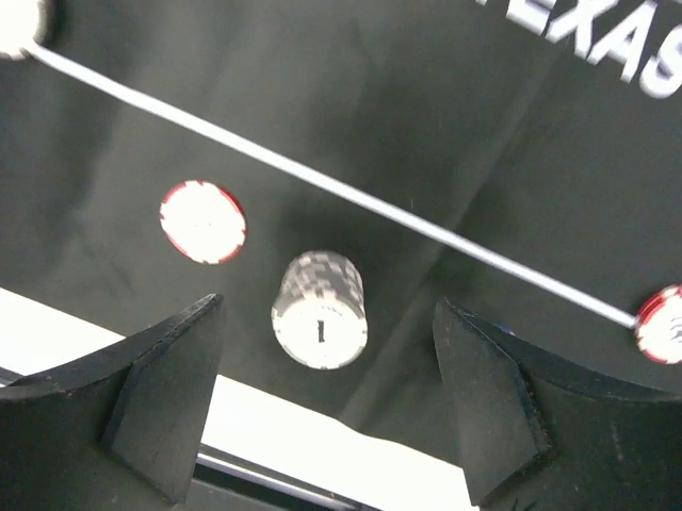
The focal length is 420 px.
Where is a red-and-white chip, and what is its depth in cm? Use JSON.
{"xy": [203, 217], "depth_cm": 20.3}
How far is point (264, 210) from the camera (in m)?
0.202
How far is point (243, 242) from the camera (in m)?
0.209
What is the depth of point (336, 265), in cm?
19.9
